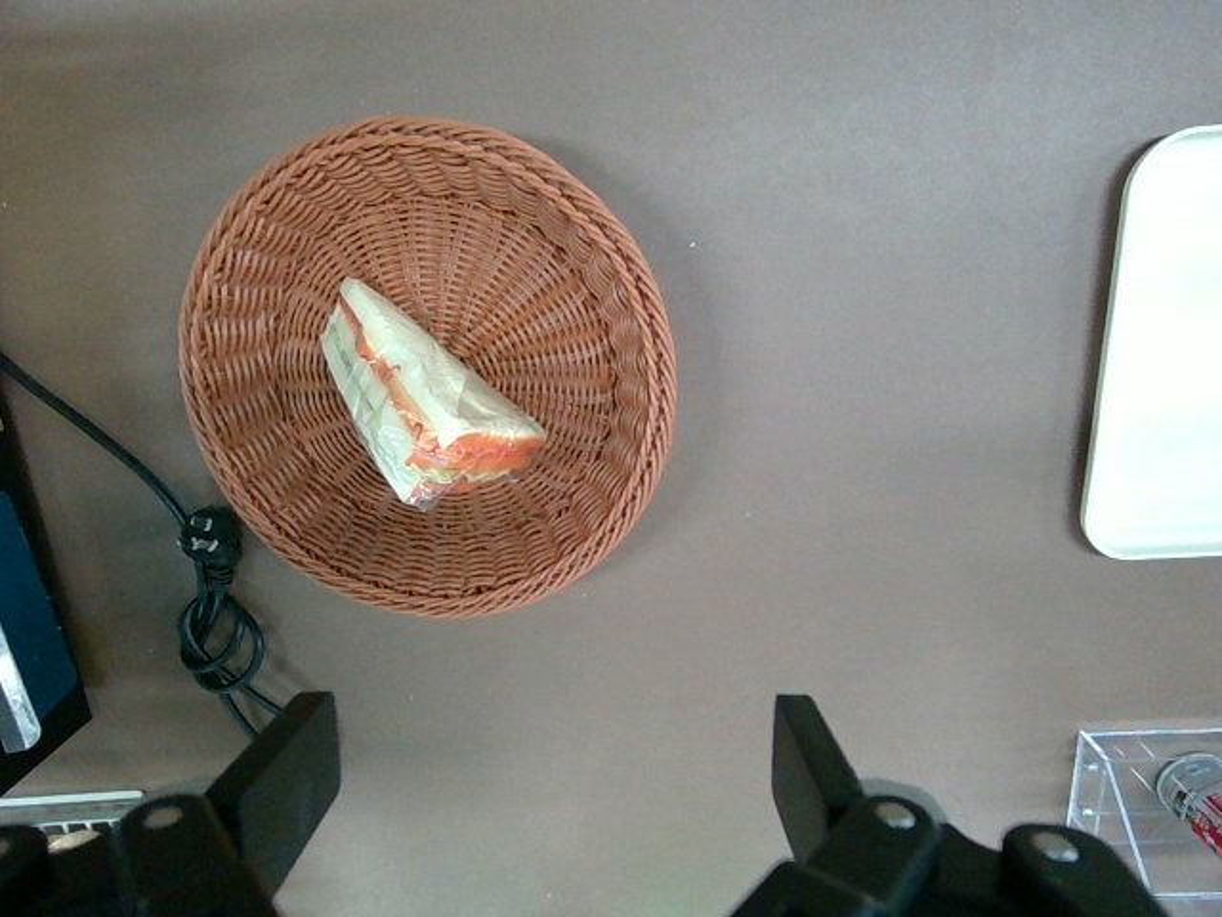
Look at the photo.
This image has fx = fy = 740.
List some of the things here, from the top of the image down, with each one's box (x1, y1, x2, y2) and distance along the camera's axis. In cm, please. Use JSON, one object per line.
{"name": "brown wicker basket", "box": [181, 118, 676, 615], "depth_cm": 44.2}
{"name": "white plastic tray", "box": [1083, 126, 1222, 560], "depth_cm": 47.9}
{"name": "wrapped sandwich", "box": [321, 279, 546, 508], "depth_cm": 36.7}
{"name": "black coiled cable", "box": [0, 352, 281, 737], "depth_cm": 54.5}
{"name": "black electronic device", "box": [0, 392, 90, 793], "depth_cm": 49.4}
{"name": "clear plastic box", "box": [1067, 728, 1222, 917], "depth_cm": 56.1}

